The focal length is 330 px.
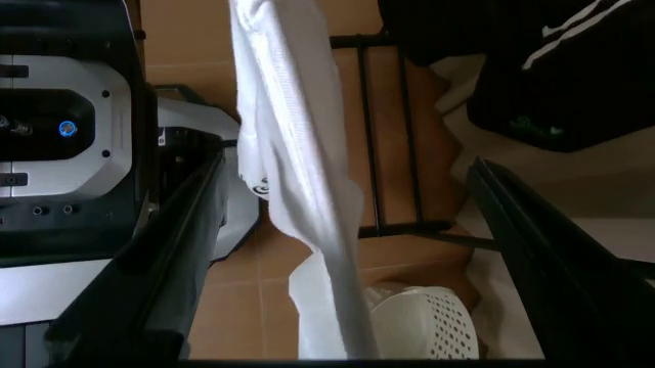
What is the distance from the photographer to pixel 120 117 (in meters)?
0.331

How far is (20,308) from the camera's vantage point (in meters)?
0.283

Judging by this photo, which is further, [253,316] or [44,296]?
[253,316]

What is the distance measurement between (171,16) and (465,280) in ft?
4.439

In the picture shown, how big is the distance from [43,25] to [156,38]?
0.818 m

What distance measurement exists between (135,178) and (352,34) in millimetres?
1093

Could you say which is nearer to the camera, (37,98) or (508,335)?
(37,98)

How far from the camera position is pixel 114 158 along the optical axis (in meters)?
0.326

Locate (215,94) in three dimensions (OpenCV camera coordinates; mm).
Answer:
(-353, -286, 1061)

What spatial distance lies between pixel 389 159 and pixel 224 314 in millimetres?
803

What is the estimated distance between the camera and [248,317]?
3.786ft

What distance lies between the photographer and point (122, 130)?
0.331m

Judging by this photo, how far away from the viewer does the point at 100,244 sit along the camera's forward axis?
334 mm

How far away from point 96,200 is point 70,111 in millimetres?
92

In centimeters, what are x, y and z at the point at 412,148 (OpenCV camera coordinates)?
(32.1, -12.8, 121.8)

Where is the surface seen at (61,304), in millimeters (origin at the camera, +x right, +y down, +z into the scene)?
(-236, 108, 293)

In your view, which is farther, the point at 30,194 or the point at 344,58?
the point at 344,58

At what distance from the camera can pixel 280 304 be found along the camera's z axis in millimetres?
1169

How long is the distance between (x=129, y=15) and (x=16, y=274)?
0.869 ft

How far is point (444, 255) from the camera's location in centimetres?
121.1

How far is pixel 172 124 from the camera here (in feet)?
2.975
